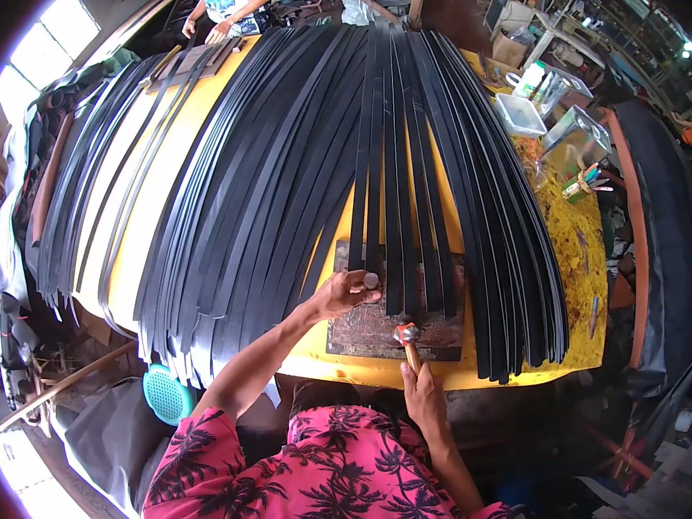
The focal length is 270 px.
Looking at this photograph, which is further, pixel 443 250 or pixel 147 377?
pixel 147 377

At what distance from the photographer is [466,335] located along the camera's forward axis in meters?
0.54

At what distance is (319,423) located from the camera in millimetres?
477

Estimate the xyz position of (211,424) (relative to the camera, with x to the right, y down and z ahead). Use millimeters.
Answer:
(-165, 194, 244)

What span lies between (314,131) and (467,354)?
67.7 cm

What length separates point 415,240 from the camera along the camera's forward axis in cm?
57.6

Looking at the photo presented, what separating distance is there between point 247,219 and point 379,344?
412 mm

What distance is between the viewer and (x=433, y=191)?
0.62 m

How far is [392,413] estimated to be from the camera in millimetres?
529

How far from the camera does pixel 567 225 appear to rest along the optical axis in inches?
23.64

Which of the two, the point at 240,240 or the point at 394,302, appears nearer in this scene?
the point at 394,302

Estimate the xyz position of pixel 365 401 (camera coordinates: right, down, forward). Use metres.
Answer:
(0.047, 0.352, 0.593)

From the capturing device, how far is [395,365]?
1.762ft

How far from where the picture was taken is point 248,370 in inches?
14.17

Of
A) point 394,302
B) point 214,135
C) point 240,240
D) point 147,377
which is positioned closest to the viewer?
point 394,302

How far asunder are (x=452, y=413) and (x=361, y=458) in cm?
113.1

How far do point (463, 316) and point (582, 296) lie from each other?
0.44 meters

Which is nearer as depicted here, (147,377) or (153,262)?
(153,262)

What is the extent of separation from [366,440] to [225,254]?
493 mm

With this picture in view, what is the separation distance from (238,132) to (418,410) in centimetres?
79.5

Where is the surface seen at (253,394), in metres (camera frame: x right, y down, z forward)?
(-0.153, 0.215, 0.372)

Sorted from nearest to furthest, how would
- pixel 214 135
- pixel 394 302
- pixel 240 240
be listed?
1. pixel 394 302
2. pixel 240 240
3. pixel 214 135

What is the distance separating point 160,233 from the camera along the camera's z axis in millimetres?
597
